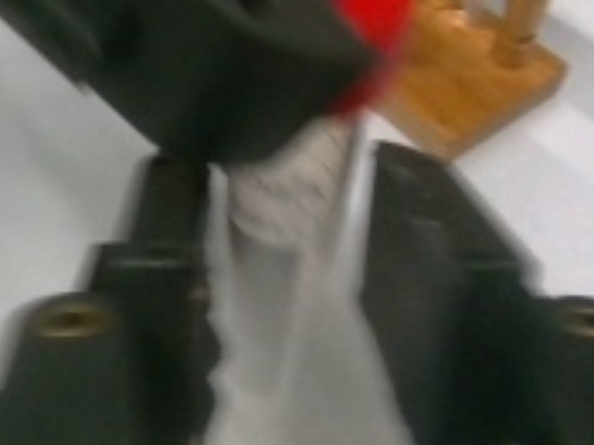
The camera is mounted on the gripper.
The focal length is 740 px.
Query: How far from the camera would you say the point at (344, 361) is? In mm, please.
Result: Close to 233 mm.
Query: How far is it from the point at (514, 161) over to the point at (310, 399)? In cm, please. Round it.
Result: About 12 cm.
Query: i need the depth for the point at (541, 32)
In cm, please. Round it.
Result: Estimated at 33 cm.
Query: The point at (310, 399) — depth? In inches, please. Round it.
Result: Roughly 9 in.
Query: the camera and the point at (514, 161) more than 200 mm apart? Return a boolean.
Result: true
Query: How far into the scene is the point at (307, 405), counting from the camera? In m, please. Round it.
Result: Somewhere near 0.22 m.
